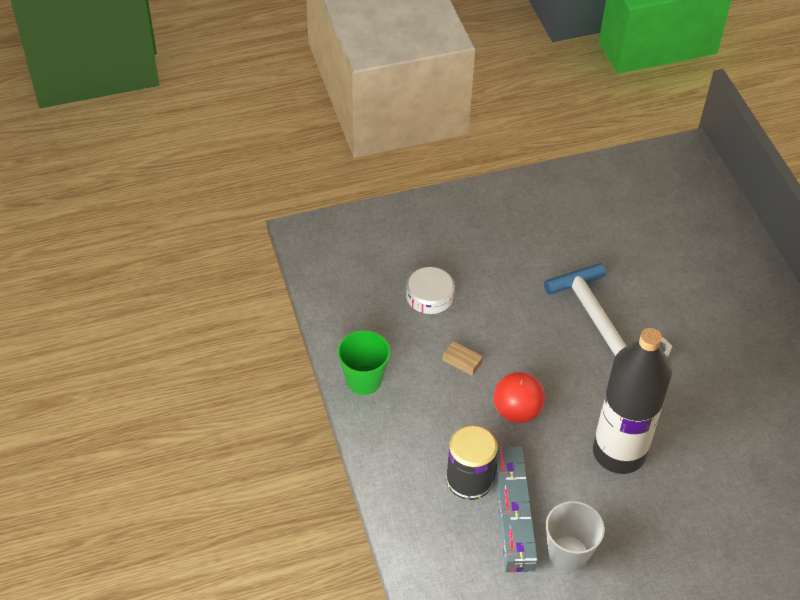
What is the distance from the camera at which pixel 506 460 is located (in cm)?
212.1

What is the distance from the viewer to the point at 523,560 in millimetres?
2014

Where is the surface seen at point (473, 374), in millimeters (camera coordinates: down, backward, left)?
(126, -2268, -124)

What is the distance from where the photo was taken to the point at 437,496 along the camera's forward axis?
2.122m

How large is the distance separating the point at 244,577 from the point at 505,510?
2.751ft

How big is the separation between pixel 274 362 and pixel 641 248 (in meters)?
0.968

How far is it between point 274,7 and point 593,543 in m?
2.243

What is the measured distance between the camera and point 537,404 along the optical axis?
216.5 cm

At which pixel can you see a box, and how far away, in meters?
[514,510], 2.066 meters

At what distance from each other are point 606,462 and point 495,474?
0.590ft

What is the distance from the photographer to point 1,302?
3.138 m

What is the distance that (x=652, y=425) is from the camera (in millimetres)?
2060

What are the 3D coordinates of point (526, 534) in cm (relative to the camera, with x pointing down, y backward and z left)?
(35.7, -204.0, -19.2)

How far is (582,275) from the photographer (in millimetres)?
2376

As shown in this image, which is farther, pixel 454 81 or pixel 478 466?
pixel 454 81

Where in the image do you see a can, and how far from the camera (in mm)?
[430,290], 2336 mm

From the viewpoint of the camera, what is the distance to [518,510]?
6.778ft

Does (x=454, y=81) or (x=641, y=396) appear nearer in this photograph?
(x=641, y=396)

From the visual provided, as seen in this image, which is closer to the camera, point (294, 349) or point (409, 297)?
point (409, 297)
